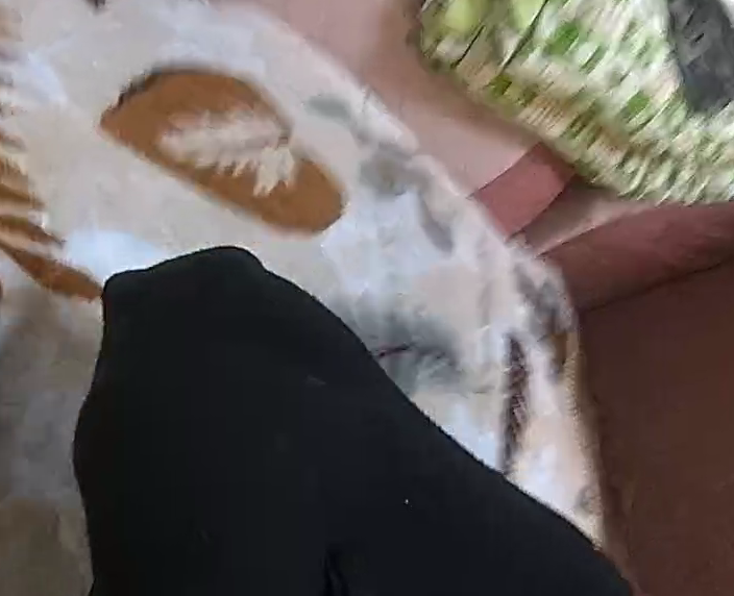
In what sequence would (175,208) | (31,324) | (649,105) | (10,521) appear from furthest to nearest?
1. (649,105)
2. (175,208)
3. (31,324)
4. (10,521)

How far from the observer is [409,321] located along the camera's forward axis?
13.78 inches

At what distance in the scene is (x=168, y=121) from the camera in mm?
266

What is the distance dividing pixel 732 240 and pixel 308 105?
562 mm

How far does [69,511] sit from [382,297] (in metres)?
0.225

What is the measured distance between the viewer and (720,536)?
0.540m

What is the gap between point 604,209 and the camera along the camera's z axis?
26.61 inches

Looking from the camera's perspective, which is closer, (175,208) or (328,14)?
(175,208)

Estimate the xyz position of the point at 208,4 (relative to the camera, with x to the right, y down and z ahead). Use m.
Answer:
(-0.093, -0.196, 0.382)

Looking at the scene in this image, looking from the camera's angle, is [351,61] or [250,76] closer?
[250,76]

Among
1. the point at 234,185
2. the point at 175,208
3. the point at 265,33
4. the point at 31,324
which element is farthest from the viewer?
the point at 265,33

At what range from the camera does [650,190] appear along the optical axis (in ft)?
2.091

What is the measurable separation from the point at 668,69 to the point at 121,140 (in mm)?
469

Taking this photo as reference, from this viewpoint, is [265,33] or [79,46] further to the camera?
[265,33]

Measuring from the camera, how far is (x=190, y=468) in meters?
0.096

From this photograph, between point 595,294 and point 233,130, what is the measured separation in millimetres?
571

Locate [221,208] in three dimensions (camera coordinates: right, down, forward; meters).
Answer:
(-0.060, -0.038, 0.266)

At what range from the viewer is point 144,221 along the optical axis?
219 mm

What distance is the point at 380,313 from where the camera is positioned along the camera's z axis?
0.332 m

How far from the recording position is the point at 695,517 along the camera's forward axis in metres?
0.566

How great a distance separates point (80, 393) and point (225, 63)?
0.803 ft

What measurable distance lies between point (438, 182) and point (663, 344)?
0.360 m

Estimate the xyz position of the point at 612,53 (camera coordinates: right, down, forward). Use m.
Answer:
(0.199, -0.195, 0.457)
